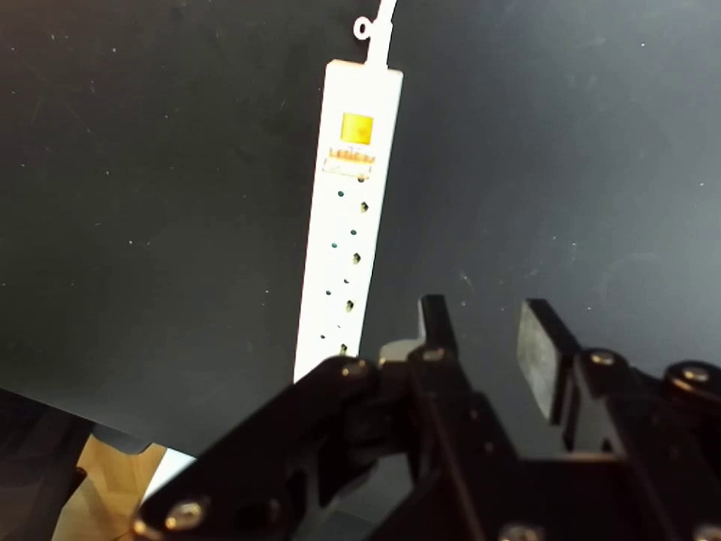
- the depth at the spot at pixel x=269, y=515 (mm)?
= 84
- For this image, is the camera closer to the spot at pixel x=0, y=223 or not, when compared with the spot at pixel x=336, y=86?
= no
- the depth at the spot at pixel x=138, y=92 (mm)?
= 424
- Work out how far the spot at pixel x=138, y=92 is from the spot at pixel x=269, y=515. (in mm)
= 410
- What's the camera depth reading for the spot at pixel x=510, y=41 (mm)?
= 376
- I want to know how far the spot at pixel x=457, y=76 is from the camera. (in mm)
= 390
